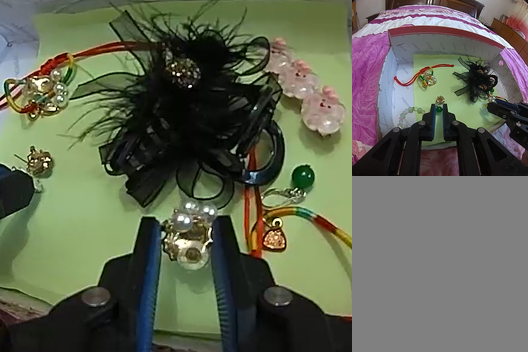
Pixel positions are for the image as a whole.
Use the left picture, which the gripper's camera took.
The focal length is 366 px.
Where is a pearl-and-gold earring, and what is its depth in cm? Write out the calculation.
Position in the image: (189, 233)
Edge pixels: (182, 264), (192, 200)
Apparent span = sqrt((192 - 182)^2 + (264 - 200)^2) = 65 px
Real span: about 2.3 cm
Depth = focal length * real span / apparent span = 366 * 2.3 / 65 = 13.0 cm
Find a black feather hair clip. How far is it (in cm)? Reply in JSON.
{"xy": [188, 116], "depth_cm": 13.4}
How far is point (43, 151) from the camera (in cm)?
18.5
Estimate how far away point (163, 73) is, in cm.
14.2
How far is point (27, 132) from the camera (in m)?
0.195
